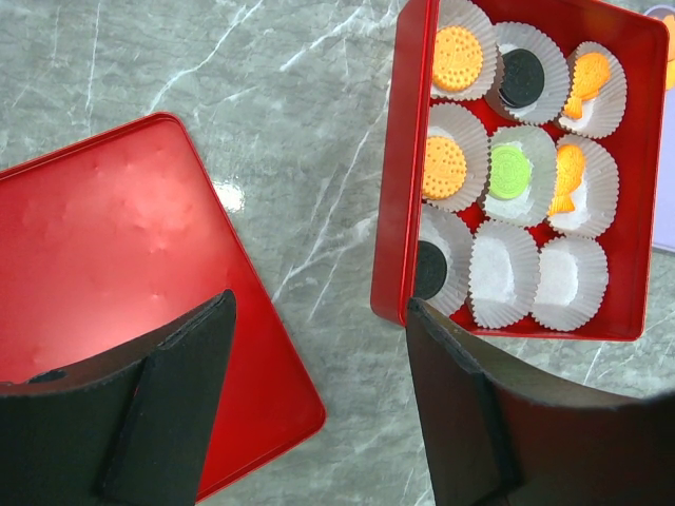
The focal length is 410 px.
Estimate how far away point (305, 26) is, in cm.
30.3
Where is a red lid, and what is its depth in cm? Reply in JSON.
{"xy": [118, 234], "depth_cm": 27.1}
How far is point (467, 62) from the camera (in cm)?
31.9
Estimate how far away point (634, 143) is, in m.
0.331
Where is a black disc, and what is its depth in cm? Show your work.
Position in the image: (521, 90)
Endpoints: (520, 107), (526, 49)
Apparent size = √((526 - 520)² + (107 - 49)²) = 58 px
Physical size ≈ 4.7 cm
Distance from the camera = focal length · physical size / apparent size = 410 · 4.7 / 58 = 33.2 cm
